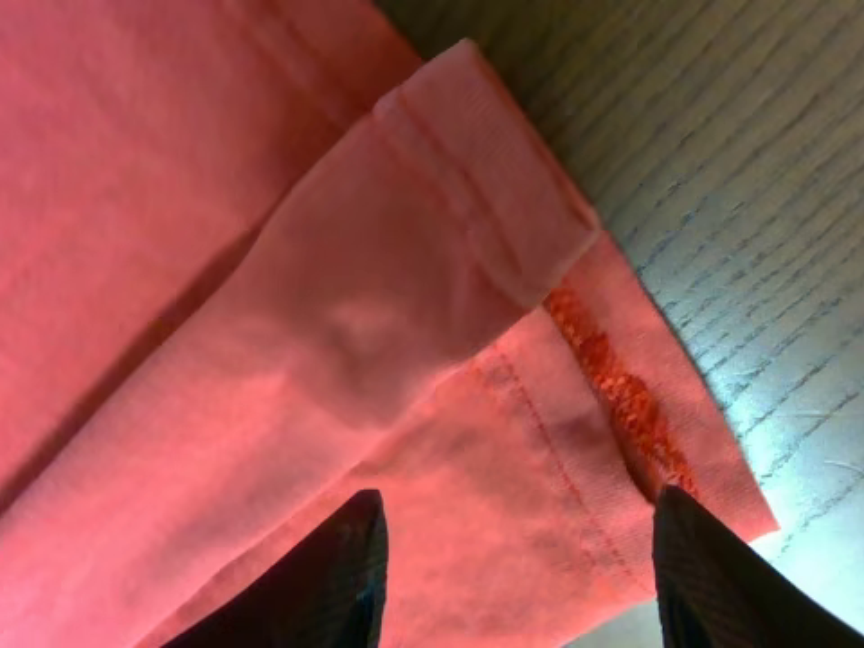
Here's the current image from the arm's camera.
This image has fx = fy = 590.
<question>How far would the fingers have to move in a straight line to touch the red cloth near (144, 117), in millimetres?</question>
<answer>95 mm.</answer>
